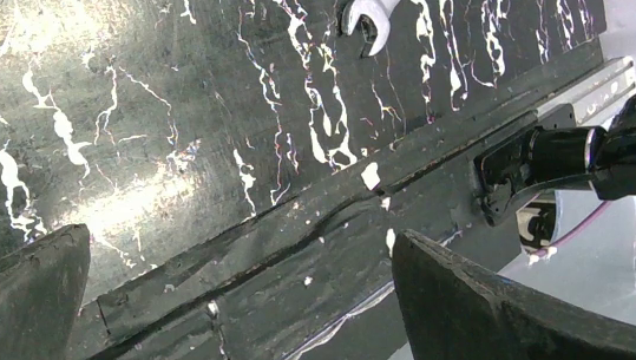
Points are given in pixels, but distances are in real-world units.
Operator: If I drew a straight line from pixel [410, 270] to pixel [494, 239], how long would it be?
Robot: Around 0.409 meters
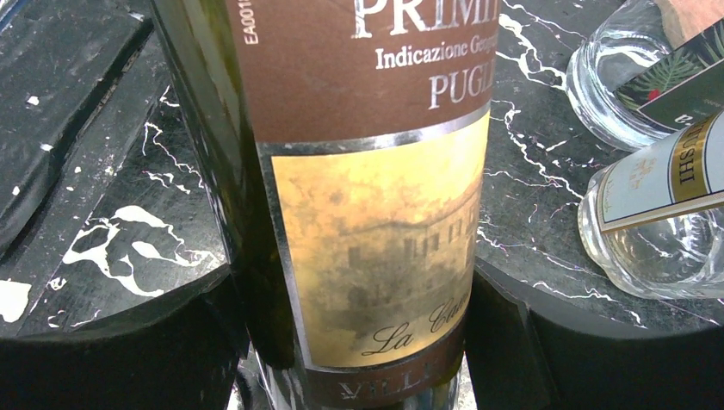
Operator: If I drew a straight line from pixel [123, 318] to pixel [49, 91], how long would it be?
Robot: Around 0.202 meters
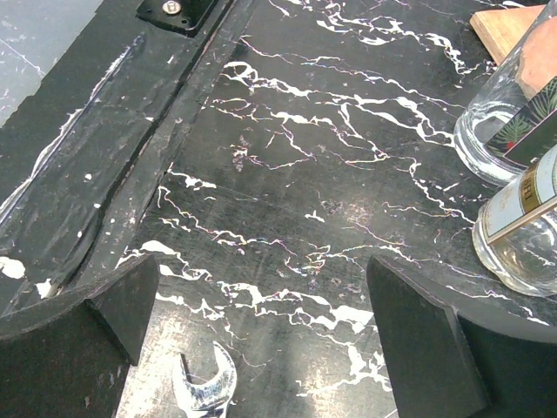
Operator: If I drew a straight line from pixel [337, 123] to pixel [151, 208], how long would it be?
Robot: Around 0.187 meters
